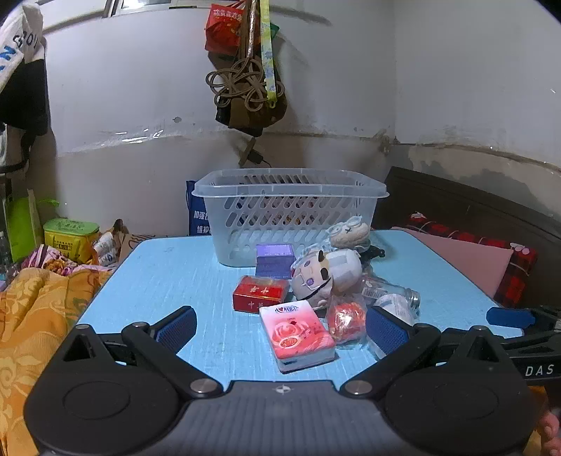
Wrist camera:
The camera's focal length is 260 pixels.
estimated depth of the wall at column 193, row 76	0.921 m.
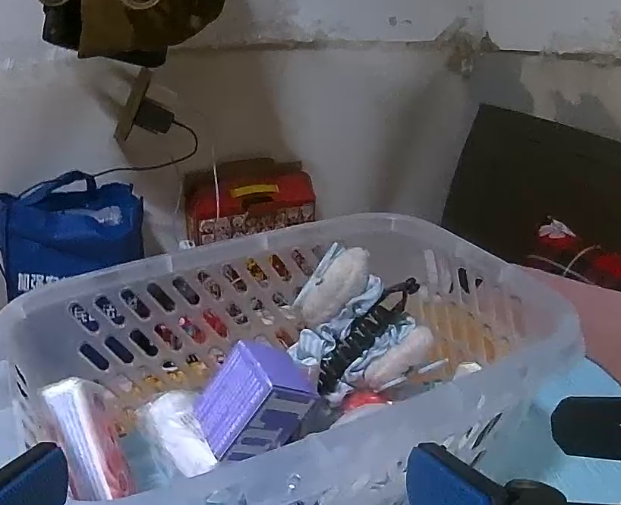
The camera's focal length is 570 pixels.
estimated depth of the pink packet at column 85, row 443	0.255 m.
